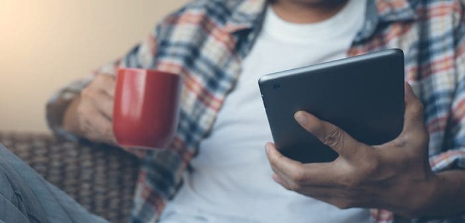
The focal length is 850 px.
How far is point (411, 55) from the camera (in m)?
1.081
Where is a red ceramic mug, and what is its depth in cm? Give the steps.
Position in the image: (146, 107)
Edge pixels: (141, 147), (150, 70)
Size in the image = sqrt((150 - 141)^2 + (147 - 70)^2) = 78 px
Actual size: about 8.7 cm
Distance = focal length * actual size / size in the image = 850 * 8.7 / 78 = 94.8 cm
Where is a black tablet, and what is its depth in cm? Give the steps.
Position in the image: (336, 102)
Edge pixels: (269, 118), (403, 85)
Size in the image = sqrt((403 - 269)^2 + (118 - 85)^2) = 138 px
Actual size: about 13.9 cm
Distance = focal length * actual size / size in the image = 850 * 13.9 / 138 = 85.6 cm
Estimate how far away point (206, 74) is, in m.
1.163
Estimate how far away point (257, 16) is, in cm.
117.1
